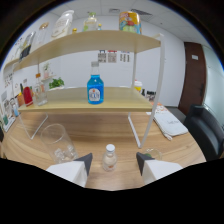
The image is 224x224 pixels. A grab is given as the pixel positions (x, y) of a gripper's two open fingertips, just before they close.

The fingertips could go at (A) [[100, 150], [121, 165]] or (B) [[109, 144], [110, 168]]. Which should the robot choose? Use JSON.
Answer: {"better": "B", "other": "blocked"}

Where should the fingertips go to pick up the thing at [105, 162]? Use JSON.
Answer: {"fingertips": [[98, 154], [120, 157]]}

